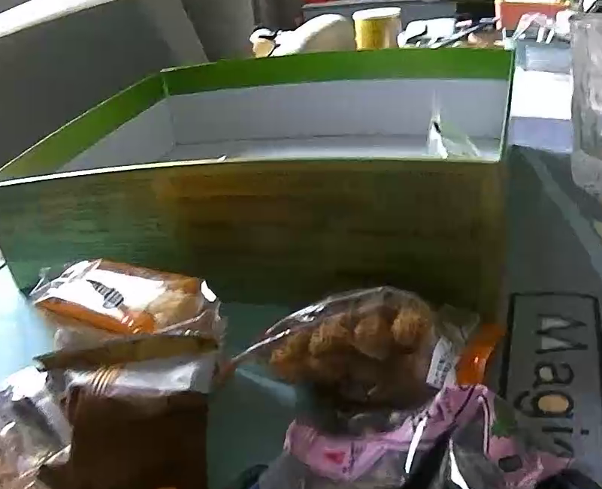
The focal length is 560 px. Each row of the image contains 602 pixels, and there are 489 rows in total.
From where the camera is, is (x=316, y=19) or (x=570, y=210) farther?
(x=316, y=19)

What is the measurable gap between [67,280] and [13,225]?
98 mm

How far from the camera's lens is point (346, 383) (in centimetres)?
16.8

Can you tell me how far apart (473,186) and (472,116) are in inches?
8.03

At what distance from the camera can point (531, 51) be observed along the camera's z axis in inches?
33.89

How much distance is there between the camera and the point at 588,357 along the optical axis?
0.590 feet

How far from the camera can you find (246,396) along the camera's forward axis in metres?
0.195

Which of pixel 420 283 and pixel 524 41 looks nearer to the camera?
pixel 420 283

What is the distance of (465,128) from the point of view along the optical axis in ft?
1.212

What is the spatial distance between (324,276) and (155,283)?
0.068 m

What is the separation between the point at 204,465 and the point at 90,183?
0.141 meters

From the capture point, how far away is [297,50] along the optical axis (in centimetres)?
93.1

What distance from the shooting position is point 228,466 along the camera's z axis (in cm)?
16.9

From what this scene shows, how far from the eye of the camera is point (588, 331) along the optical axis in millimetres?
191

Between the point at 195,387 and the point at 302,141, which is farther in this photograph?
the point at 302,141

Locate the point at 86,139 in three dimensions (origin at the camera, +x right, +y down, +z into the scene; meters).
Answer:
(-0.147, -0.075, 0.359)

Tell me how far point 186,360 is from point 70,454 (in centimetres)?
5.0

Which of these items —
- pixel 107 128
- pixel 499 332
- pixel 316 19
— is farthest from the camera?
pixel 316 19

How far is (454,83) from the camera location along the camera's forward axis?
1.171 ft

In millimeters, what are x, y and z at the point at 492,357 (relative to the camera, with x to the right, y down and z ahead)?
(69, 40, 190)

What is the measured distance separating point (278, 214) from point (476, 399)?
113 mm

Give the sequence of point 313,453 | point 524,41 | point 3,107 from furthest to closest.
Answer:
point 524,41 > point 3,107 > point 313,453

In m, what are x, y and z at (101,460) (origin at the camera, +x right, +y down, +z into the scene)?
(-0.063, 0.062, 0.153)
